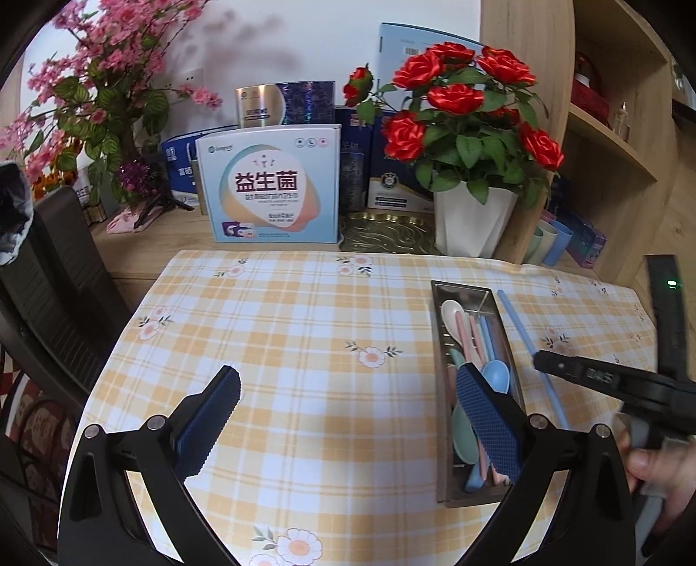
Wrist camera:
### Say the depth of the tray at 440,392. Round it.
It's 0.25 m away.

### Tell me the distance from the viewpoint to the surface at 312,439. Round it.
It's 0.23 m away.

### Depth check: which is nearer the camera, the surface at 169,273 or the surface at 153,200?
The surface at 169,273, by the look of it.

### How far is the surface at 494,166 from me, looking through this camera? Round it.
It's 0.31 m away.

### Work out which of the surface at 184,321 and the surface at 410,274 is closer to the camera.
Should be the surface at 184,321.

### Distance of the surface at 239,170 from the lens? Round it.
Roughly 0.43 m from the viewpoint.

